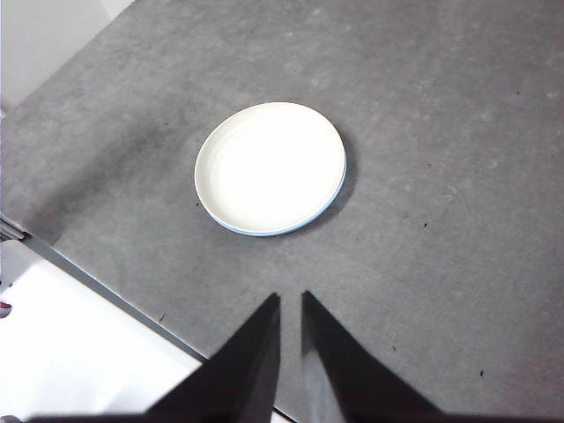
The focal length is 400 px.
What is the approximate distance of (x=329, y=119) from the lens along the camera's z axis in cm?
58.2

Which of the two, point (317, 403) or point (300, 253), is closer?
point (317, 403)

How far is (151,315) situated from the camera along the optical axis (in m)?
0.480

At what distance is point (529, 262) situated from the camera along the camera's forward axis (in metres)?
0.421

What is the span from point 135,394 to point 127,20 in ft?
2.412

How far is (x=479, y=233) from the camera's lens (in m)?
0.448

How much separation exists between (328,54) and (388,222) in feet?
1.078

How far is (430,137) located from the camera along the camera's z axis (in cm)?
52.8

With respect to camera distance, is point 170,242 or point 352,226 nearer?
point 352,226

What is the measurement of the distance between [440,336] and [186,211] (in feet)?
1.154

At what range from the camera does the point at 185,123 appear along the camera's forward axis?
0.638 meters

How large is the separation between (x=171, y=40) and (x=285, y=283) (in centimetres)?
55.3

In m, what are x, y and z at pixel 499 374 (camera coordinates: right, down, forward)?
(0.197, 0.155, 0.375)

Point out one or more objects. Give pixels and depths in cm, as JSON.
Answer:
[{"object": "white plate", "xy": [269, 167], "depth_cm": 54.6}]

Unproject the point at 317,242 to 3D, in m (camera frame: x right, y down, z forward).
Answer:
(0.035, 0.040, 0.482)

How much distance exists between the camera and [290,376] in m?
0.412

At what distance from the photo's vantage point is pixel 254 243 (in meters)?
0.502

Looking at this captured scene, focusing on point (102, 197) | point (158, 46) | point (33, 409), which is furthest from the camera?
point (158, 46)
